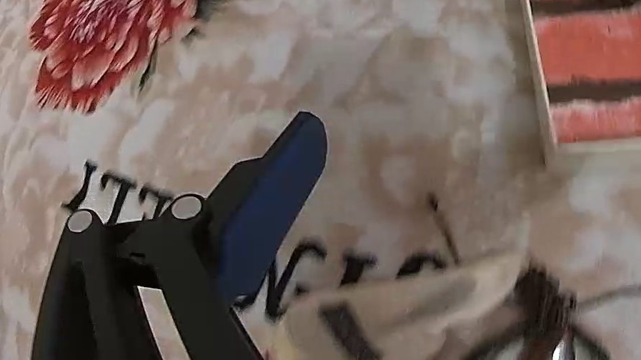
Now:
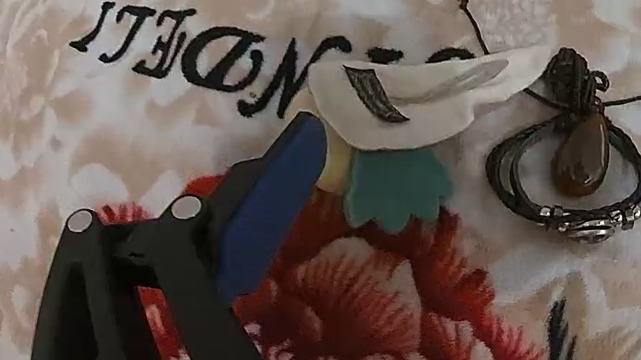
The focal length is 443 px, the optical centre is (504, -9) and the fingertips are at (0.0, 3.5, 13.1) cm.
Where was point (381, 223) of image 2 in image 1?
out of view
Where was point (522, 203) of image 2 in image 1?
out of view
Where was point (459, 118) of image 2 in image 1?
[431, 343]
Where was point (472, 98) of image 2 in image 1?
[442, 322]
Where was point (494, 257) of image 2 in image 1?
out of view
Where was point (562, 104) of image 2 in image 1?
[532, 314]
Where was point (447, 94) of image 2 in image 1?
[419, 317]
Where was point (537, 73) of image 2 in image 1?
[505, 290]
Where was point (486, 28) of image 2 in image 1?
[456, 233]
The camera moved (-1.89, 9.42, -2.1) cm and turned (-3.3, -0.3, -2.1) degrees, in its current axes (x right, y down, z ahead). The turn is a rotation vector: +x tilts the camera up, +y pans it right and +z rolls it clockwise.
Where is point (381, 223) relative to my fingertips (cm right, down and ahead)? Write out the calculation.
In image 1: out of view, so can't triangulate
Estimated depth ≈ 14.0 cm
Right of the camera ≈ -4.4 cm
Down from the camera ≈ 8.4 cm
Offset = (right, down, depth) - fingertips = (-4.4, 8.4, 14.0) - (0.0, 3.5, 13.1) = (-4.4, 4.9, 0.9) cm
Between the fingers? no
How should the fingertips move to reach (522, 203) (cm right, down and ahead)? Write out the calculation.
In image 1: out of view, so can't triangulate
Estimated depth ≈ 16.5 cm
Right of the camera ≈ 0.7 cm
Down from the camera ≈ 8.6 cm
Offset = (right, down, depth) - fingertips = (0.7, 8.6, 16.5) - (0.0, 3.5, 13.1) = (0.7, 5.1, 3.4) cm
Between the fingers? no
